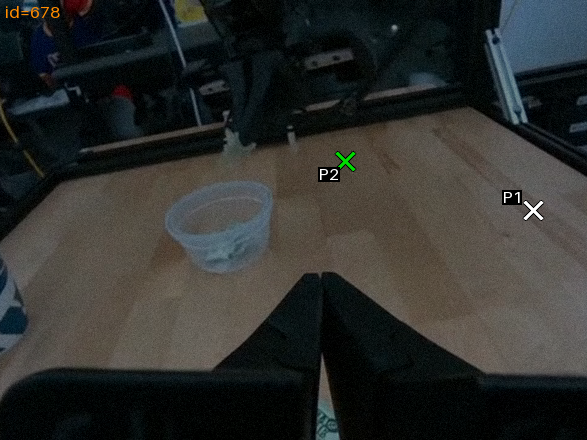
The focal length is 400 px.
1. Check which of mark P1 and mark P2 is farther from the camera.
mark P2
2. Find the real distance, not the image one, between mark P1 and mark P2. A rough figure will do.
approx. 24 cm
